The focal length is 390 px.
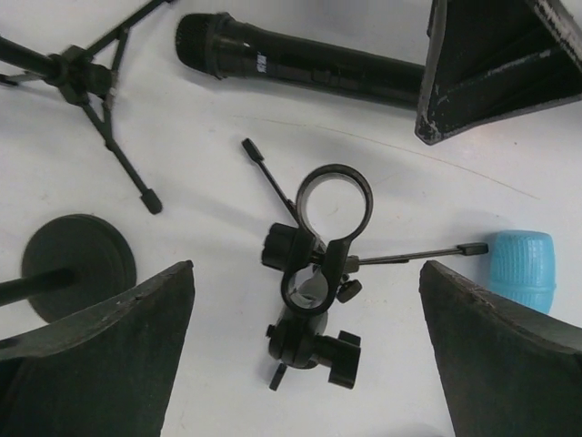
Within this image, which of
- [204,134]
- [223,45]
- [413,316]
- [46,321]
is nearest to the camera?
[223,45]

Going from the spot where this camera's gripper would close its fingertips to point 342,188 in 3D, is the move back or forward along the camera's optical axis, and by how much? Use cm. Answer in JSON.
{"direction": "forward", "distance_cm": 17.7}

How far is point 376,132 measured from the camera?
0.32m

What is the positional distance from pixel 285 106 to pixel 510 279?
0.22 meters

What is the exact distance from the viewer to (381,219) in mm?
322

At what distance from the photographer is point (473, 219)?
30.9cm

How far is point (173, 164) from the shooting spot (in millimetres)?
353

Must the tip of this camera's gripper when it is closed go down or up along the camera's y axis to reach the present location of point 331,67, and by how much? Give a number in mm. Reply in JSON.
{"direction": "up", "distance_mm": 131}

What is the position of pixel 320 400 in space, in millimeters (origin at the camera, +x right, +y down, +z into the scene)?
(26, 159, 342)

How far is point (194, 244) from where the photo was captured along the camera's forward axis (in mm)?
354

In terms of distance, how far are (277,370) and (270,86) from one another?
24.3 centimetres

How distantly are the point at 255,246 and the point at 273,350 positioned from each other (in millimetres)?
199

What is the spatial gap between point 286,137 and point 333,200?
0.219 feet

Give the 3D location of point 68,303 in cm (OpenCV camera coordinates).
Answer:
(-20.1, 7.7, 36.4)

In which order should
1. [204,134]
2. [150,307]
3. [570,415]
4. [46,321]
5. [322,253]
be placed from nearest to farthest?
1. [570,415]
2. [150,307]
3. [322,253]
4. [204,134]
5. [46,321]

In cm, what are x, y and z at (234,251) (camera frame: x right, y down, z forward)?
(-5.0, 2.9, 34.8)

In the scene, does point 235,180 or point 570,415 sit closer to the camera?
point 570,415

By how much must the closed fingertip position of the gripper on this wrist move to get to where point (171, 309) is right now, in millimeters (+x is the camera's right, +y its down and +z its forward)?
(-44, 10, -24)

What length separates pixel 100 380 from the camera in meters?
0.08

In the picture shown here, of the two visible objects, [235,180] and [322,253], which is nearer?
[322,253]

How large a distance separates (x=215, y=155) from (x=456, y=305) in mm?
274

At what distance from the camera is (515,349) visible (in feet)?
0.25

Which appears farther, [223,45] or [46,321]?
[46,321]

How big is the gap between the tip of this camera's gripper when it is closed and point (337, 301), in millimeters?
193

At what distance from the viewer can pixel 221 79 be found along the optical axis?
1.115ft

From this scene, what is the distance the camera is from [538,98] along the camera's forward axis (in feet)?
0.48

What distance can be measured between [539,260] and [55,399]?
288mm
